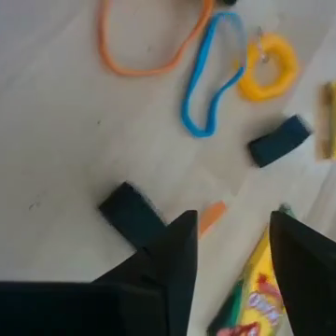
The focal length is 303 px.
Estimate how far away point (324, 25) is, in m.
0.254
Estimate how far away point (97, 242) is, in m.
0.153
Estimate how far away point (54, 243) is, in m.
0.140
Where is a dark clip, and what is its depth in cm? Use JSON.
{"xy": [133, 210], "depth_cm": 14.7}
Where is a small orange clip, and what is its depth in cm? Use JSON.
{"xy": [210, 214], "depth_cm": 19.9}
